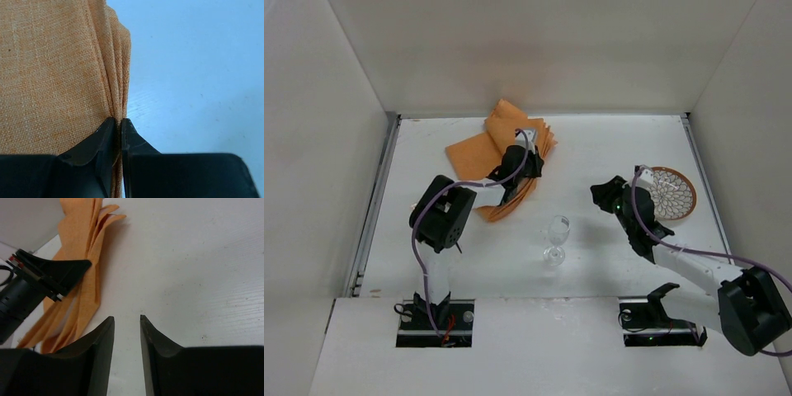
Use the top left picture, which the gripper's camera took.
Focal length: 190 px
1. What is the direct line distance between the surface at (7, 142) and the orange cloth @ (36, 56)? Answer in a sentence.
The straight-line distance between the surface at (7, 142) and the orange cloth @ (36, 56) is 7.1 cm.
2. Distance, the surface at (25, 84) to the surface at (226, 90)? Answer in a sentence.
Between the surface at (25, 84) and the surface at (226, 90), the distance is 27.0 cm.
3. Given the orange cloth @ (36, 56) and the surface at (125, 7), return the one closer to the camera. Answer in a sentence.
Of the surface at (125, 7) and the orange cloth @ (36, 56), the one nearer the lens is the orange cloth @ (36, 56).
